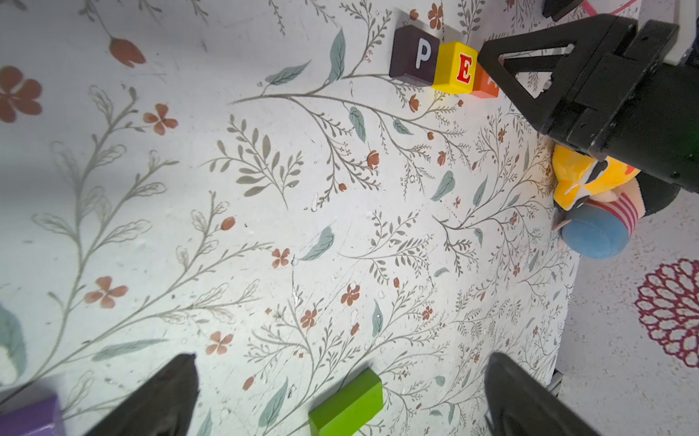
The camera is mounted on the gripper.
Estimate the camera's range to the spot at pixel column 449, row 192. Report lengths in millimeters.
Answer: About 269 mm
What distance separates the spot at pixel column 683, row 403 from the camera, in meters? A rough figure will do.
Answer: About 0.51 m
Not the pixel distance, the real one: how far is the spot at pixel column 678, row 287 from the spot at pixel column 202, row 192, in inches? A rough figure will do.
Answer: About 28 in
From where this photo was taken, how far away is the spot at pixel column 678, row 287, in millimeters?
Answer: About 500 mm
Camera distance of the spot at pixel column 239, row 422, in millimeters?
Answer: About 195 mm
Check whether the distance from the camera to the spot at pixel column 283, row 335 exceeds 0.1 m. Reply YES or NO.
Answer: YES
